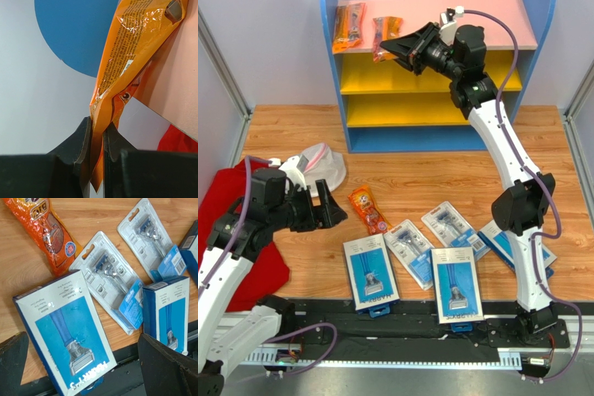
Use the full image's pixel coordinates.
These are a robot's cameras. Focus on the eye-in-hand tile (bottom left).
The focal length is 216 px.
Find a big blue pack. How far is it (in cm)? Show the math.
Pixel: (72, 333)
Edge pixels: (36, 351), (100, 322)
Size in pixels = sqrt((100 - 36)**2 + (351 - 322)**2) = 70 px
Physical size ~ 11.6 cm
Depth = focal length * physical size / size in pixels = 216 * 11.6 / 70 = 35.8 cm
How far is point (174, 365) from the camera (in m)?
0.089
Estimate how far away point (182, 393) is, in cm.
8.1
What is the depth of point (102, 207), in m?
0.391
